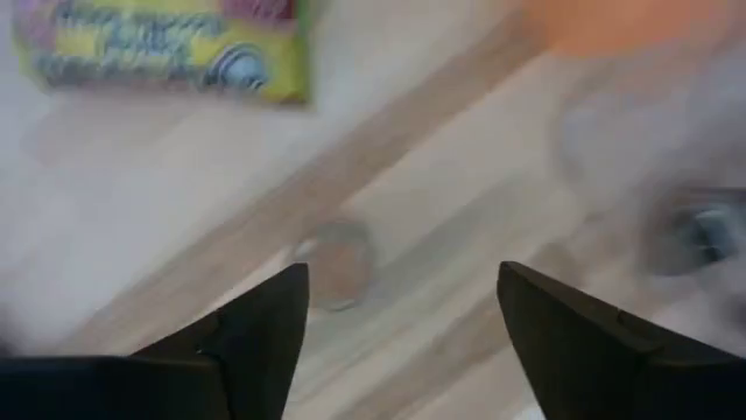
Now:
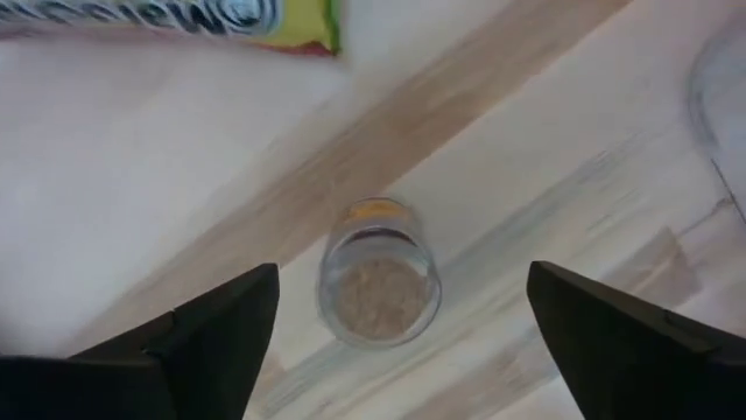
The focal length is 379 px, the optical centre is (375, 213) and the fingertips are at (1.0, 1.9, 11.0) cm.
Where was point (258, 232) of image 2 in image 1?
[238, 242]
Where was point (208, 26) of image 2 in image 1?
[217, 84]
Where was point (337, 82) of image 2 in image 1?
[306, 125]
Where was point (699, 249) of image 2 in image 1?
[581, 253]
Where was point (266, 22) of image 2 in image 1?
[259, 82]
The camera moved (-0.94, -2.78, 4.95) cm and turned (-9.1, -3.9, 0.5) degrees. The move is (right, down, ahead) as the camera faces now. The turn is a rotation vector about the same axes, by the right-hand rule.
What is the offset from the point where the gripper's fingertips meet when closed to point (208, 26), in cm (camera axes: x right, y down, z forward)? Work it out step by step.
In image 1: (217, 84)
Lens distortion: small
Corrected for the turn = (217, 84) rotated by (9.1, 3.9, -0.5) degrees = (235, 18)
Disparity in x = 235 - 208 = 27 px
Pixels from centre = 235 - 375 = -140 px
Depth = (focal length * move right - pixels from centre * move ahead) / disparity = (379 * (-0.94) - (-140) * 4.95) / 27 = (-356.26 - (-693)) / 27 = 336.74 / 27 = 12.5 cm
Right of the camera = (x - centre x) * depth / focal length = (208 - 375) * 12.5 / 379 = -5.5 cm
Down from the camera = (y - centre y) * depth / focal length = (26 - 213) * 12.5 / 379 = -6.2 cm
From the fingertips = (right, down, depth) - fingertips = (-5.5, -6.2, 12.5) - (1.0, 1.9, 11.0) = (-6.5, -8.1, 1.5) cm
Between the fingers? no
